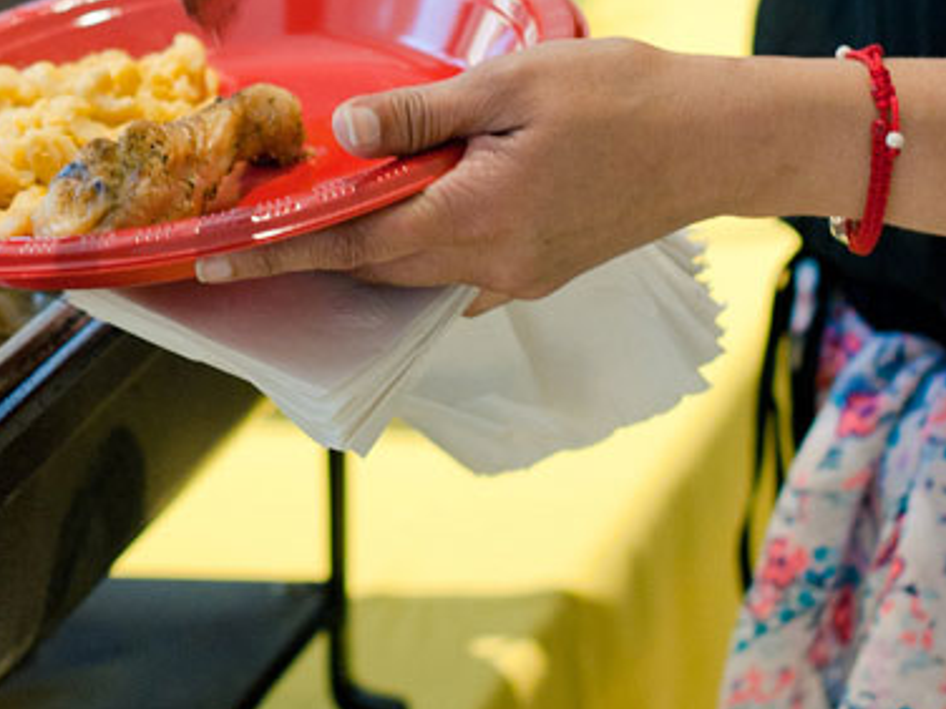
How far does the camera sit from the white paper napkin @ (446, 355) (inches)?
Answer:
38.4 inches
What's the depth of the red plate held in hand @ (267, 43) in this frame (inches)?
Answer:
39.1 inches
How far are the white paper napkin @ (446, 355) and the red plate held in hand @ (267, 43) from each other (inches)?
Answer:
4.6 inches
